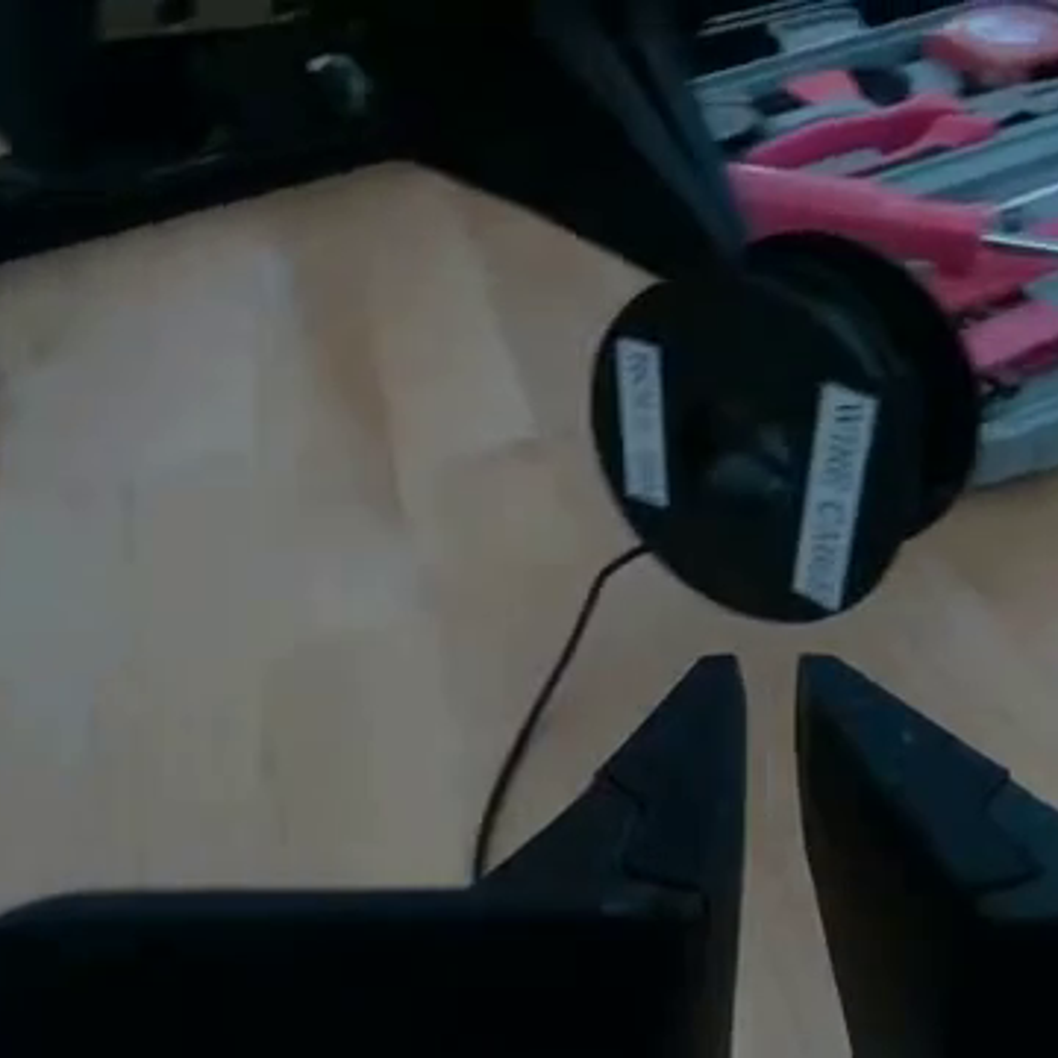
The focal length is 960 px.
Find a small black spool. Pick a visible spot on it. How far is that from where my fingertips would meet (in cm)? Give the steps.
Where the fingertips would meet: pixel (767, 697), depth ≈ 10.9 cm
Small black spool: pixel (783, 386), depth ≈ 15.6 cm
Forward = object depth − fingertip depth = 15.6 − 10.9 = 4.7 cm
Right of the fingertips ≈ 0.7 cm
Down from the fingertips ≈ -4.3 cm
Total distance = √(forward² + right² + down²) = √(4.7² + 0.7² + (-4.3)²) = 6.4 cm
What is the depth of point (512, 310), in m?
0.347
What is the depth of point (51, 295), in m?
0.398
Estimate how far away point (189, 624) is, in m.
0.258
